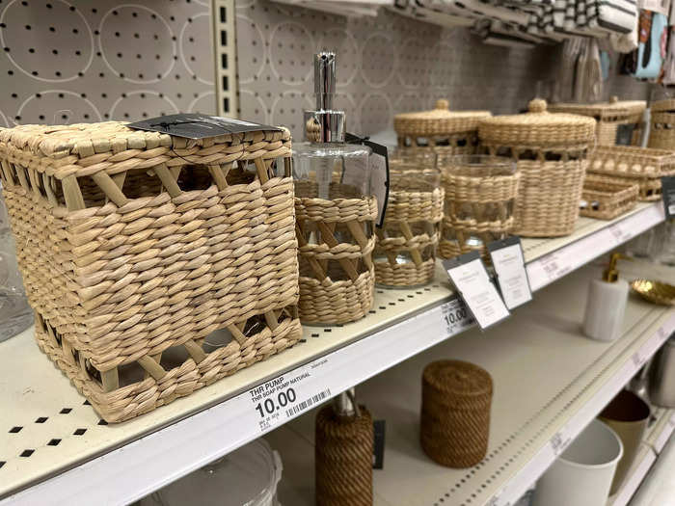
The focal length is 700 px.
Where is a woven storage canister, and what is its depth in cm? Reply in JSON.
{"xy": [543, 165], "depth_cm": 75.4}
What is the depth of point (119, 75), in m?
0.660
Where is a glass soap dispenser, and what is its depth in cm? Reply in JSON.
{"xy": [332, 212], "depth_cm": 52.7}
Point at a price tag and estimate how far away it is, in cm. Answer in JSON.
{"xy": [286, 396], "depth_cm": 49.0}
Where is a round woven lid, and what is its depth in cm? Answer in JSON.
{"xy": [537, 128], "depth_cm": 74.0}
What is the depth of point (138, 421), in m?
0.446
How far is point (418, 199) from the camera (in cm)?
60.7
